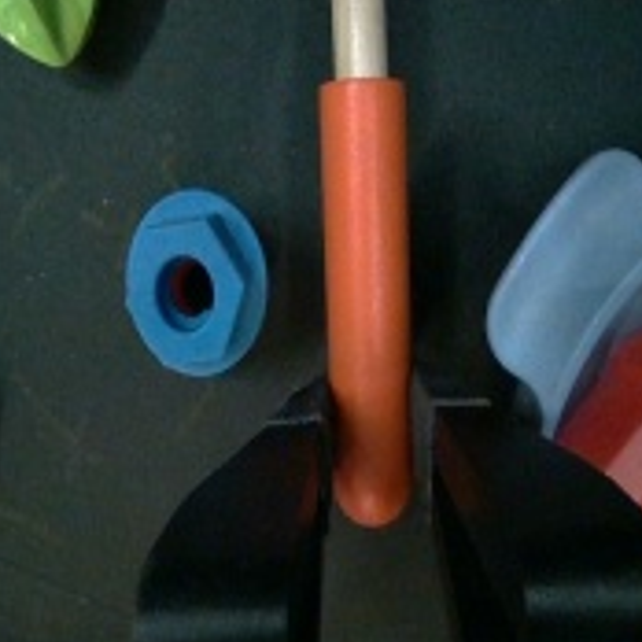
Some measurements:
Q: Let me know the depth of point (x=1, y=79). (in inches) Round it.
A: about 7 inches
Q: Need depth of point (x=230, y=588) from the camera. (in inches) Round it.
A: about 3 inches
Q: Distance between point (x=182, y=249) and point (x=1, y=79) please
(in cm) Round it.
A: about 8 centimeters
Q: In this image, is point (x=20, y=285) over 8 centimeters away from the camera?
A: yes
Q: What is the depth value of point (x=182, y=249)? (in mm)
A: about 136 millimeters
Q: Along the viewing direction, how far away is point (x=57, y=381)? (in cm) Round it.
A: about 18 centimeters
